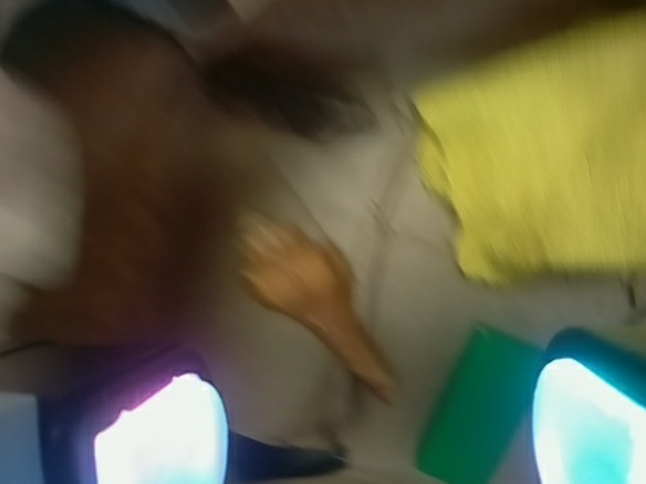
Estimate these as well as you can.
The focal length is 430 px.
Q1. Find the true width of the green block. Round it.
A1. 3 cm

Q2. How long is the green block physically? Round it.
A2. 6 cm

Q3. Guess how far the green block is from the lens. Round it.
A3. 16 cm

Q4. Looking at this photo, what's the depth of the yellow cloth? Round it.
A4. 12 cm

